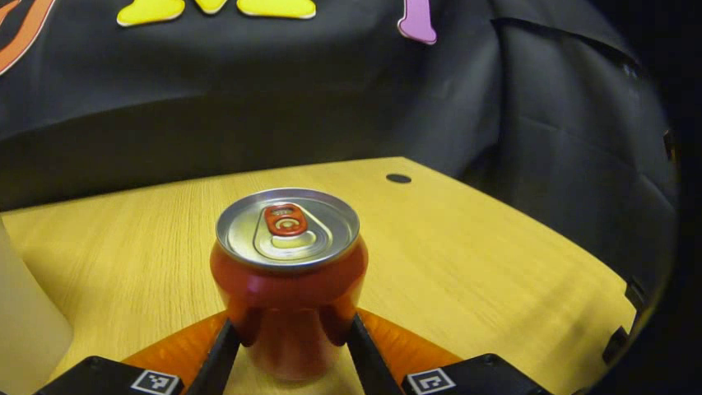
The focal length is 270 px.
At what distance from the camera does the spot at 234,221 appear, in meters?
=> Approximately 0.085 m
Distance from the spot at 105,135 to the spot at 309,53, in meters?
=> Approximately 0.399 m
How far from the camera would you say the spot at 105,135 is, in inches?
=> Approximately 11.1 in
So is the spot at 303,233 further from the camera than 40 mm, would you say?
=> Yes
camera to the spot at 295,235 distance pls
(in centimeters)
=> Approximately 8.4 cm
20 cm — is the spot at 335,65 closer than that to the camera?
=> No
